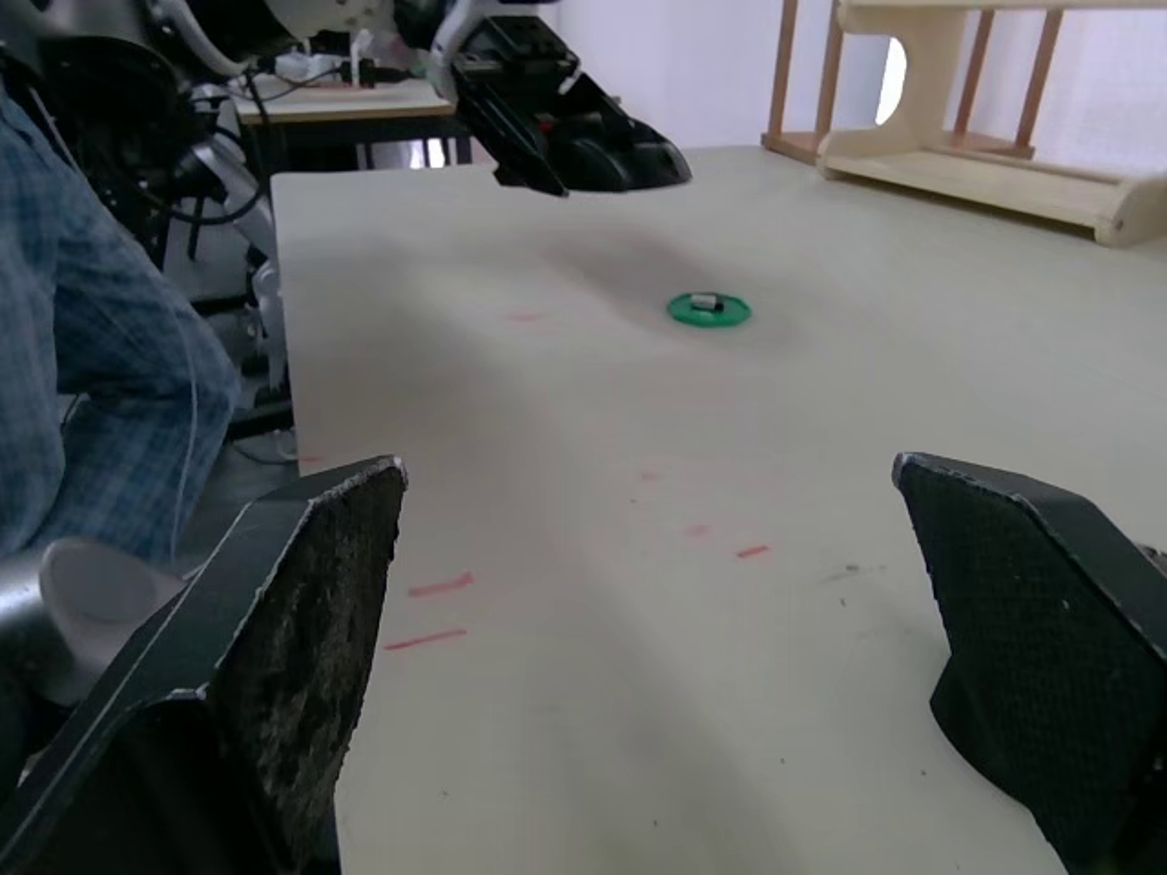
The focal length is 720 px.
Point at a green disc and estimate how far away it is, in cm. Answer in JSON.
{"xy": [706, 310], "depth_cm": 41.5}
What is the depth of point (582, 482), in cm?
27.0
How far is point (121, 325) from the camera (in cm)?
74.1
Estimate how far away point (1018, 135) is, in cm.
87.5
